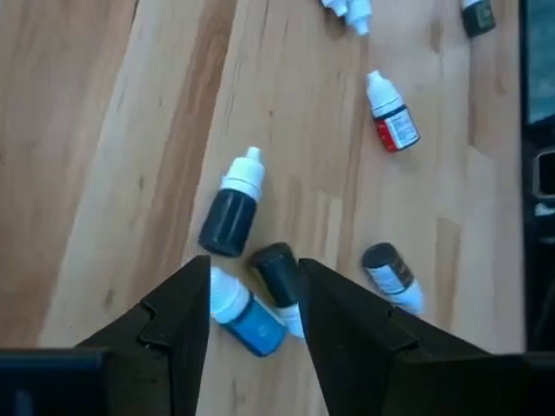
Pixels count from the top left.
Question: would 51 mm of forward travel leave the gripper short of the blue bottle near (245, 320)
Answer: No

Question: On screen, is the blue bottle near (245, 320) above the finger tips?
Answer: No

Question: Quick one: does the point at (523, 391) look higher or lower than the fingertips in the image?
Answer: Lower

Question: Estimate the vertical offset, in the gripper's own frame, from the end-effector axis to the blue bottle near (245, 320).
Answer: Down 35 mm

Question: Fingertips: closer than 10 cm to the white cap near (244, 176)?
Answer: Yes

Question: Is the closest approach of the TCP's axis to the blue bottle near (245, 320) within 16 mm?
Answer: No

